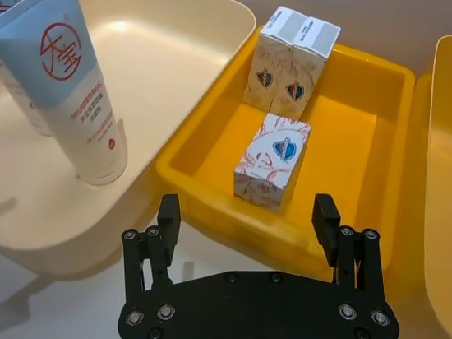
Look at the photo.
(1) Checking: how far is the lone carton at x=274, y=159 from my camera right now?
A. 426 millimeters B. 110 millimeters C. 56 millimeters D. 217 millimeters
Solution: D
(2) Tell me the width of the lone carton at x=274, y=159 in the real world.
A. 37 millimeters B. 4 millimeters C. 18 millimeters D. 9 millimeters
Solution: A
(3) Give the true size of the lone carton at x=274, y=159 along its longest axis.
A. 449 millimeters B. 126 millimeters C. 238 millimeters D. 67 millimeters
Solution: D
